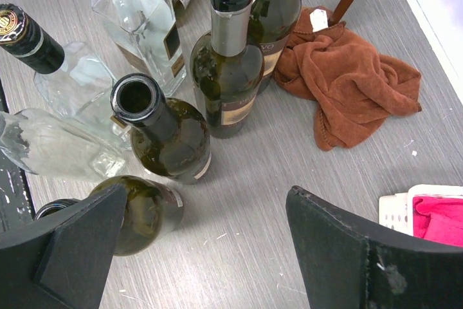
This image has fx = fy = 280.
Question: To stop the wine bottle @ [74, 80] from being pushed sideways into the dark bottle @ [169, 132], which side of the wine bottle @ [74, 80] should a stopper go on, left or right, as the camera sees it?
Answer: Right.

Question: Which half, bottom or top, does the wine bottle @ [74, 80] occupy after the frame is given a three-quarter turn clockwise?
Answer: Bottom.

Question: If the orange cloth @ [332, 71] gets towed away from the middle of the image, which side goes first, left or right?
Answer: Right.

